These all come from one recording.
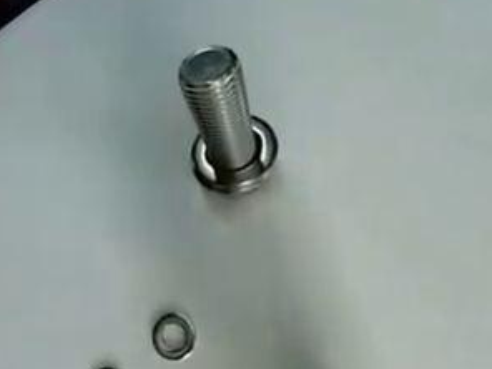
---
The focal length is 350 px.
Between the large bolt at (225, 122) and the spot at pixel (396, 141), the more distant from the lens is the spot at pixel (396, 141).
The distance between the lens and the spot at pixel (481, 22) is two hundred two millimetres.
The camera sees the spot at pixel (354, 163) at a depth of one hundred fifty-seven millimetres.
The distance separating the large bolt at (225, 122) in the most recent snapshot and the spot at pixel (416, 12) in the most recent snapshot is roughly one hundred eighty-two millimetres.
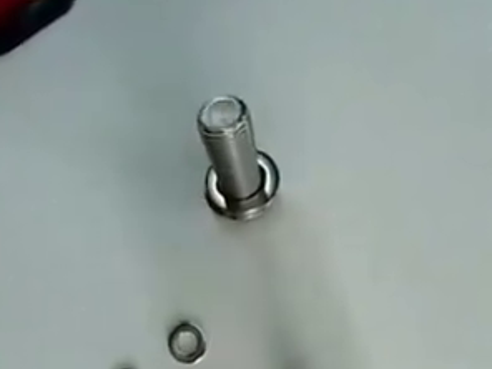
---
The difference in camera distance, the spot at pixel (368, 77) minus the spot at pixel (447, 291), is seventy-one millimetres.
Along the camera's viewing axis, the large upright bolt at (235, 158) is one hundred thirty-nine millimetres out.
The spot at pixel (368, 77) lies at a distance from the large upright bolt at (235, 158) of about one hundred thirty millimetres.
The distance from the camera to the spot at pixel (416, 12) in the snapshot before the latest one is two hundred seven millimetres.
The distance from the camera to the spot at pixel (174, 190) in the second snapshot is one hundred ninety-three millimetres.
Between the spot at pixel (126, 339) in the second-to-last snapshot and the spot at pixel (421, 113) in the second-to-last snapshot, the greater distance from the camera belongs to the spot at pixel (421, 113) in the second-to-last snapshot.
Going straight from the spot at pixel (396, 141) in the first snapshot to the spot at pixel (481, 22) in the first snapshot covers one hundred fifty-one millimetres.
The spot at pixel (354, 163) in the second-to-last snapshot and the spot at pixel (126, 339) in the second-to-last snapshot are one hundred twenty-eight millimetres apart.
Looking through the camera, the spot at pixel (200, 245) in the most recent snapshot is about one hundred seventy-six millimetres away.
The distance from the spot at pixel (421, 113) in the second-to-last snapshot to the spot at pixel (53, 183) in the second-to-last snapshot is one hundred ninety-nine millimetres.
